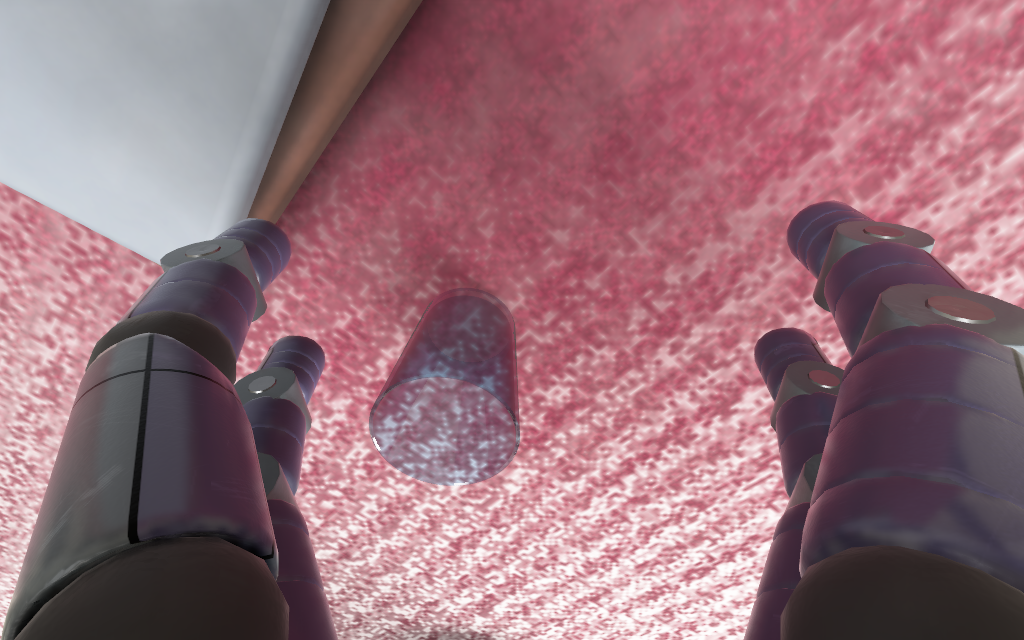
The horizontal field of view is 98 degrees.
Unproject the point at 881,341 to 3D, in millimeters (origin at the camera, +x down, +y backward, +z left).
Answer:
(3, -72, -60)

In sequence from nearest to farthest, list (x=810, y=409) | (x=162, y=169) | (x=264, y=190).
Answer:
(x=810, y=409) → (x=162, y=169) → (x=264, y=190)

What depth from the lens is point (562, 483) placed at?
1.184 ft

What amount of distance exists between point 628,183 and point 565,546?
320 mm

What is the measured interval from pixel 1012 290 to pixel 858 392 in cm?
31.4

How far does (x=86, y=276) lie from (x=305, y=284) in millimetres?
139

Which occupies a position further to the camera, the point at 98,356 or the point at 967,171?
the point at 967,171

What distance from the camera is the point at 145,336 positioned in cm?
7.7

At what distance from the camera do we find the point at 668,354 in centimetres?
29.5

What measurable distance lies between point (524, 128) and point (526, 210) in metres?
0.042

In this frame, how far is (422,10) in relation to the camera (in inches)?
8.07

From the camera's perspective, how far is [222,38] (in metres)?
0.169

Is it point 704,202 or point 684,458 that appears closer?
point 704,202

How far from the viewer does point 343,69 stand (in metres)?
0.192

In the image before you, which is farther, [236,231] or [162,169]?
[162,169]

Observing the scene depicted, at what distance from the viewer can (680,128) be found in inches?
8.89

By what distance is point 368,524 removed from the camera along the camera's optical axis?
1.302 ft

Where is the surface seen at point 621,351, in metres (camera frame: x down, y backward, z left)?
(0.021, -0.295, -0.072)

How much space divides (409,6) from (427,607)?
0.510m

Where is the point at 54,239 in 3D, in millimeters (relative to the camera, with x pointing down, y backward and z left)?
(-48, -269, 274)

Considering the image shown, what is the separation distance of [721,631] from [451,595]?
0.924ft

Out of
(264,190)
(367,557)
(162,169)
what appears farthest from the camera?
(367,557)

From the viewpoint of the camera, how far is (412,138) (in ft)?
0.764
